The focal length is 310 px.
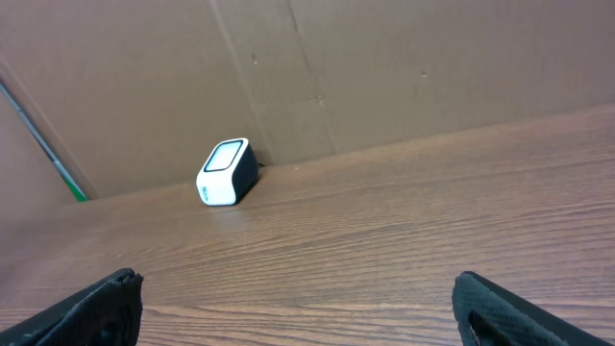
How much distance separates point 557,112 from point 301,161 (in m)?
0.467

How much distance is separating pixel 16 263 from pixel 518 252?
92.2 cm

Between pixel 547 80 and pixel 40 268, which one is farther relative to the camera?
pixel 40 268

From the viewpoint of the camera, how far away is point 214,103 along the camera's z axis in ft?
2.234

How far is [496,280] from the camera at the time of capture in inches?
11.09

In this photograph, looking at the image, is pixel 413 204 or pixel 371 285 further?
pixel 413 204

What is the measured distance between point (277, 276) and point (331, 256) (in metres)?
0.070

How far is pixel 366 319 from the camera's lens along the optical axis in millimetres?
288

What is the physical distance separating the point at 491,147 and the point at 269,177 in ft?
1.334

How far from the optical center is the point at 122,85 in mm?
736

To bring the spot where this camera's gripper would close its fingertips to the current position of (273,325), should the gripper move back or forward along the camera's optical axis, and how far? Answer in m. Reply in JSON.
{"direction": "forward", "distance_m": 0.221}

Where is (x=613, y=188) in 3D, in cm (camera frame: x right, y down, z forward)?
(33.4, 1.9, 33.5)

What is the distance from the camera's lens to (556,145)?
0.436 m

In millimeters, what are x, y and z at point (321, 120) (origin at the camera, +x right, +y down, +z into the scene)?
(34, -103, 632)

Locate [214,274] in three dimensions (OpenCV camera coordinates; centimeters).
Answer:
(-12.2, 13.9, 42.1)

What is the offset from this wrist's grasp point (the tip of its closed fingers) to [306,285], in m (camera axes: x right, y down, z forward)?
(0.002, 0.094, 0.255)

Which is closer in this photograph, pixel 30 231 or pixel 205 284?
pixel 205 284

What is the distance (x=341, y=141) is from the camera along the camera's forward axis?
2.110 feet

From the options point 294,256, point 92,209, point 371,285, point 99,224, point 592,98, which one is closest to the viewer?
point 371,285

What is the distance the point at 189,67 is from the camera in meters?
0.656

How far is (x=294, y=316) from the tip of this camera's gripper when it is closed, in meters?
0.250

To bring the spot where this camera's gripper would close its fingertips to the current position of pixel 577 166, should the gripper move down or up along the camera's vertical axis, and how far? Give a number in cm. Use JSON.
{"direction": "up", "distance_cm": 4.1}

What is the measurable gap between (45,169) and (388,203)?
109.1 cm

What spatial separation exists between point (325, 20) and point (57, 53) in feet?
2.197

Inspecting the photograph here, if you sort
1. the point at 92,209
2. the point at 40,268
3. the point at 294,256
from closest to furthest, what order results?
the point at 294,256, the point at 40,268, the point at 92,209

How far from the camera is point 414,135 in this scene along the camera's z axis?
59.7 cm

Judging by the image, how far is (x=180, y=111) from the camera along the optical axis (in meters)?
0.722
